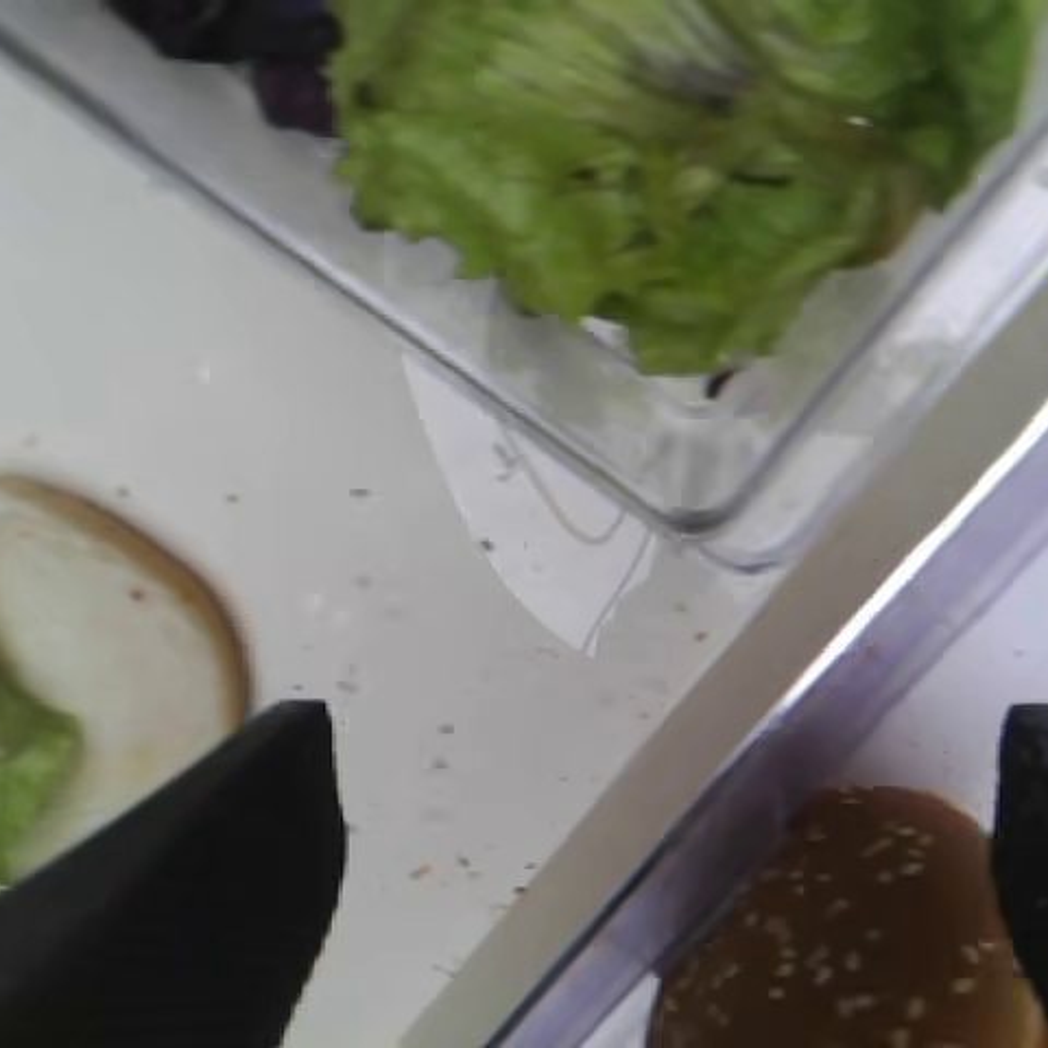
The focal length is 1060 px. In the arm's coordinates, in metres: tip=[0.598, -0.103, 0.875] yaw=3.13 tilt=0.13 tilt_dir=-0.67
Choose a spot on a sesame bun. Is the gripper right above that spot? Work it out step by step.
Sesame bun: pixel (852, 929)
Going straight down, the gripper lands at: (713, 511)
Gap right in the image: about 0.027 m
Gap up in the image: about -0.050 m
Image right, in the arm's axes = (cos(yaw), sin(yaw)) = (cos(3.13), sin(3.13)) = (-1.000, 0.012)
Image up, in the arm's axes = (-sin(yaw), cos(yaw)) = (-0.012, -1.000)
Move = gap right * image right + gap up * image up = 0.027 * (-1.000, 0.012) + (-0.050) * (-0.012, -1.000) = (-0.026, 0.050) m
New position = tip + move = (0.598, -0.103) + (-0.026, 0.050) = (0.572, -0.053) m
Length of the move = sqrt((-0.026)^2 + 0.050^2) = 0.056 m
Lined up (within 0.02 m)? 0.056 >= 0.02, so no
